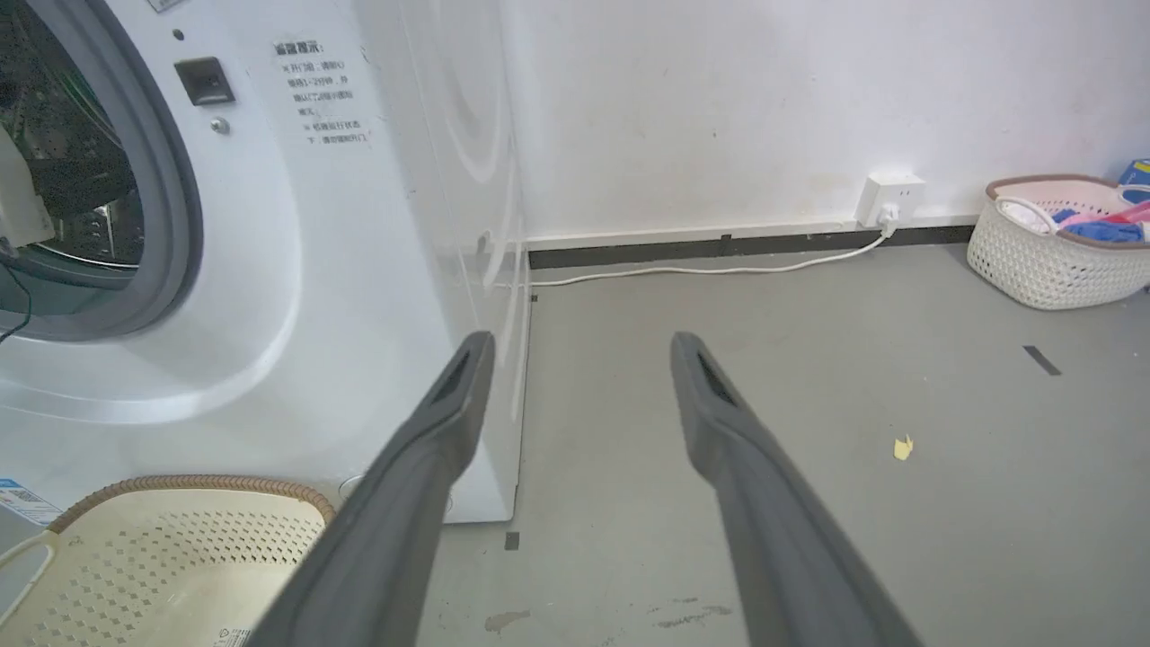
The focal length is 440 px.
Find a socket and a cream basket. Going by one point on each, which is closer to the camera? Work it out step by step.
Socket: pixel (892, 187), depth: about 79.2 cm
Cream basket: pixel (1060, 270), depth: about 67.6 cm
Comparison: 67.6 < 79.2
Answer: cream basket
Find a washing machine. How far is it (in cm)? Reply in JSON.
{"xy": [261, 245], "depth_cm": 28.0}
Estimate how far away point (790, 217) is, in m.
0.839
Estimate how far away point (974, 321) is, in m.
0.720
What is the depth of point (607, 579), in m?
0.471
